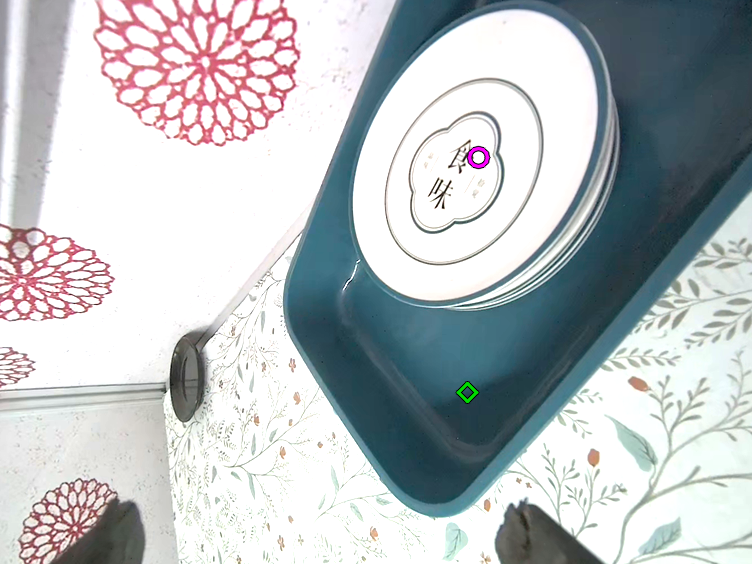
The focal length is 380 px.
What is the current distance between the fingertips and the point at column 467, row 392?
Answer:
approximately 9.2 inches
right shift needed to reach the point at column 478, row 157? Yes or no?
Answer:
yes
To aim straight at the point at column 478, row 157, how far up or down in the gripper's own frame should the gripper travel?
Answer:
up: 2.3 inches
